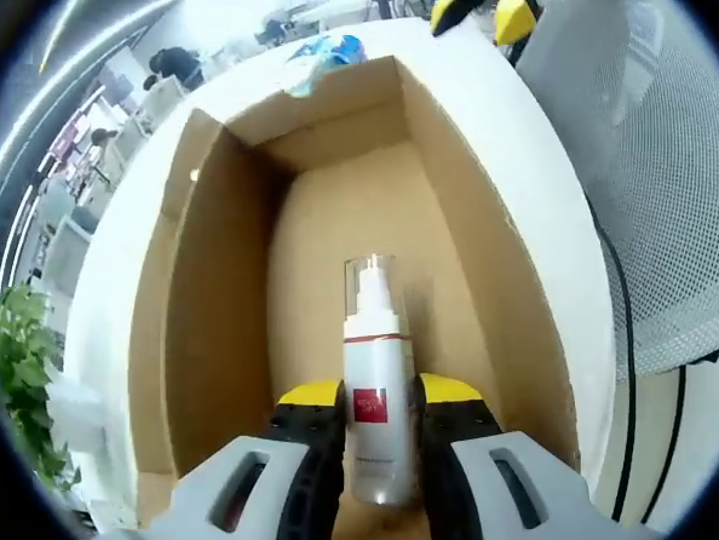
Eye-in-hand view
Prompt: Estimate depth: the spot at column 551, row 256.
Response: 0.145 meters

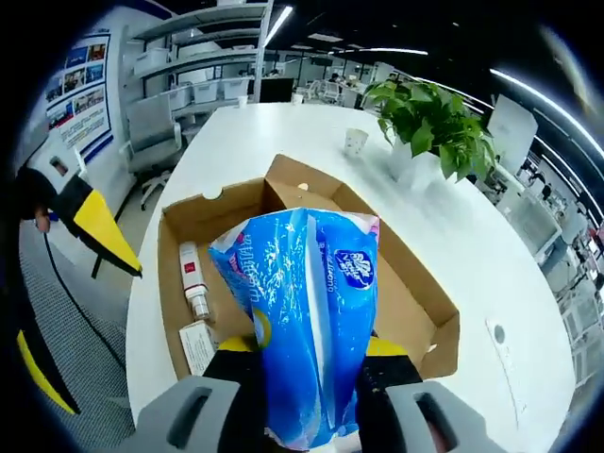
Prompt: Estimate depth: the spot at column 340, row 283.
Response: 0.078 meters

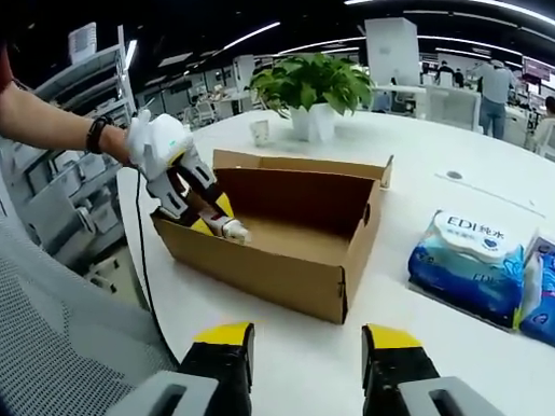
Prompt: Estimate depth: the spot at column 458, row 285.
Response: 0.175 meters

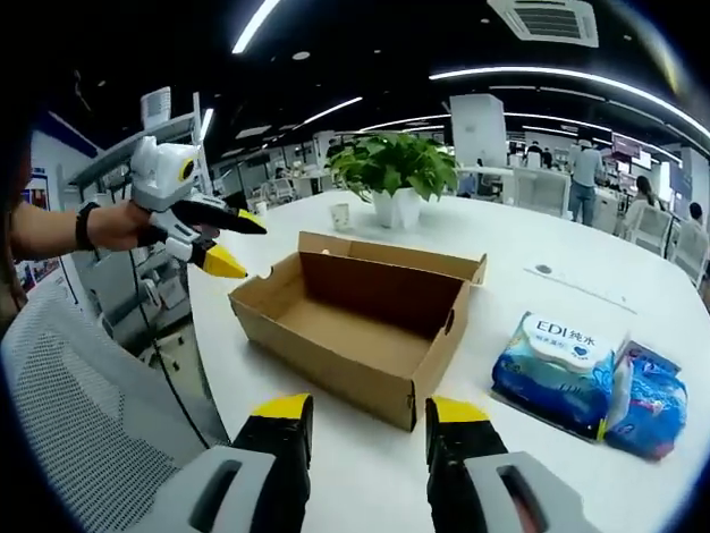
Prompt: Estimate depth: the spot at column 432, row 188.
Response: 0.665 meters

